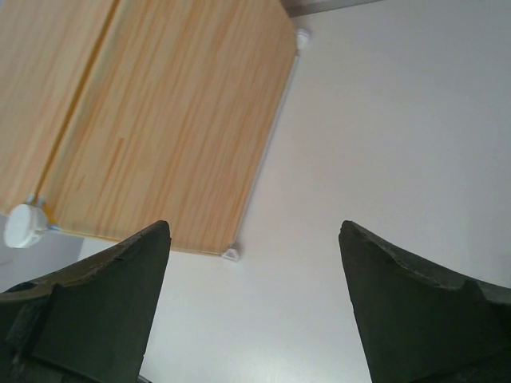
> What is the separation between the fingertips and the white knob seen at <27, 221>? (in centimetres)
I'd put it at 20.8 cm.
